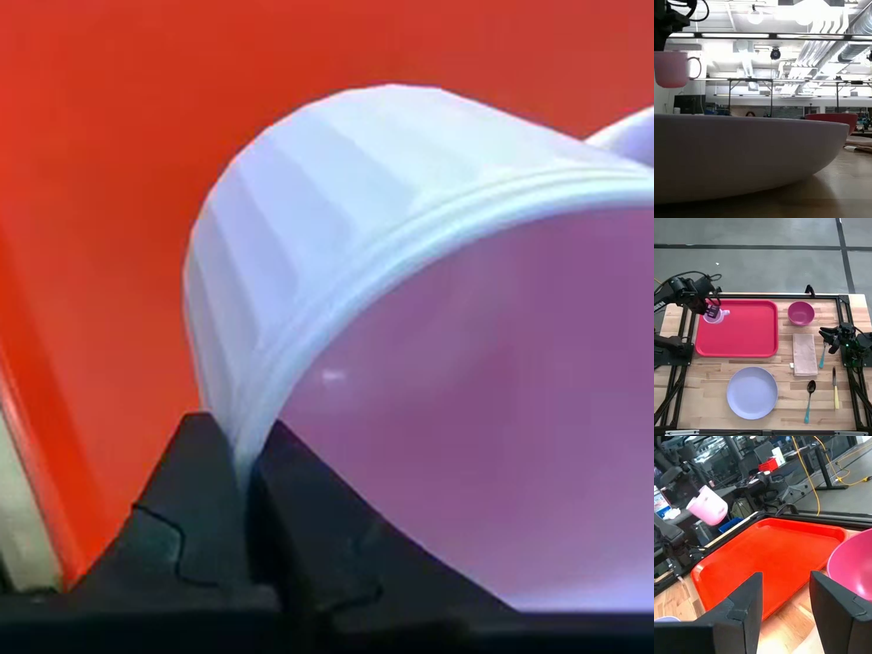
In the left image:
Tell me how far into the scene the spot at pixel 540,556 sits, measured from the camera.
A. 1469 millimeters
B. 693 millimeters
C. 327 millimeters
D. 154 millimeters
D
How far apart, point to point, are the tray at pixel 64,113 and the spot at pixel 71,407?
A. 125 millimeters
B. 241 millimeters
A
Find the distance between the spot at pixel 285,76 and the spot at pixel 376,347.
A. 306 millimeters
B. 184 millimeters
C. 110 millimeters
B
How far is the spot at pixel 449,463 from the spot at pixel 40,85?
A. 114 millimeters
B. 234 millimeters
C. 163 millimeters
D. 79 millimeters
B
Tell me how far into the scene the tray at pixel 64,113 sits, measured from the camera.
A. 49 millimeters
B. 303 millimeters
C. 90 millimeters
D. 165 millimeters
B
Given the spot at pixel 105,290 and the spot at pixel 376,347, return the one farther from the camera.
A. the spot at pixel 376,347
B. the spot at pixel 105,290
B
Would the spot at pixel 449,463 be more than 300 millimeters from the camera in this shot?
A. Yes
B. No
B
